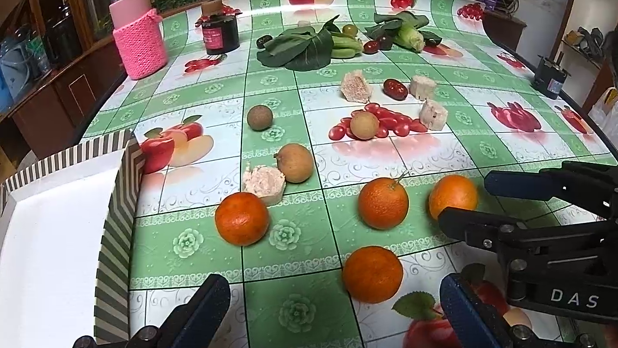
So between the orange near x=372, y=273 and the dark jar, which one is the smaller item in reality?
the orange
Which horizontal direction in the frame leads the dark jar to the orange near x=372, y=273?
right
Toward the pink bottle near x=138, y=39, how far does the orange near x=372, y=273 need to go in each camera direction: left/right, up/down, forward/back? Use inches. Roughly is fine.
12 inches left, 11 inches up, 5 inches forward
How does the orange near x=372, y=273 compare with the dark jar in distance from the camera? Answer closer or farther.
closer
